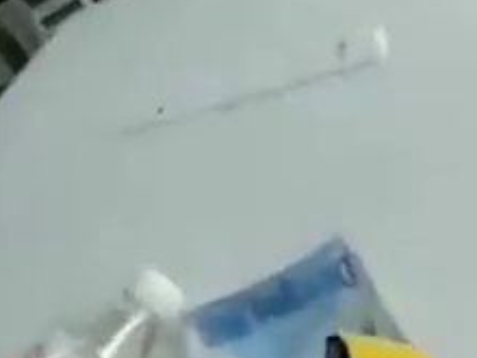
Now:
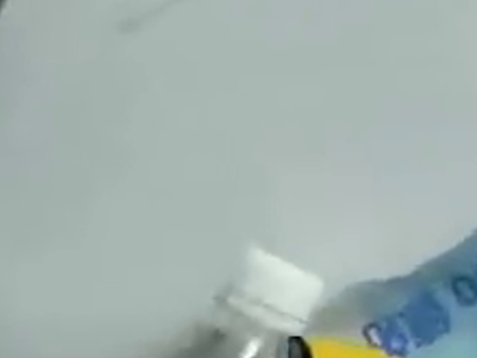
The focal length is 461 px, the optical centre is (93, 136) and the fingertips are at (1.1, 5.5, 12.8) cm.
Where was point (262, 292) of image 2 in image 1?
[150, 292]
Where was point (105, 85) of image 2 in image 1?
[83, 172]
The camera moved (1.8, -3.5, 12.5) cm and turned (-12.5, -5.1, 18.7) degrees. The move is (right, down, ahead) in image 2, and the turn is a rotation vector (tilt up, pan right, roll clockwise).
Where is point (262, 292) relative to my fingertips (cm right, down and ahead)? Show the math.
Same point in image 1: (150, 292)
Lens distortion: significant, but it mostly cancels in the depth
Without the rotation = (150, 292) rotated by (12.5, 5.1, -18.7) degrees = (218, 158)
Disparity in y = 158 - 292 = -134 px
Pixels from centre = 158 - 136 = 22 px
Depth = (focal length · move down - pixels from centre · move ahead) / disparity = (461 · (-3.5) - 22 · 12.5) / (-134) = (-1613.5 - 275) / (-134) = -1888.5 / (-134) = 14.1 cm
Right of the camera ≈ 5.6 cm
Down from the camera ≈ 5.2 cm
Offset = (right, down, depth) - fingertips = (5.6, 5.2, 14.1) - (1.1, 5.5, 12.8) = (4.5, -0.3, 1.3) cm
Between the fingers? maybe
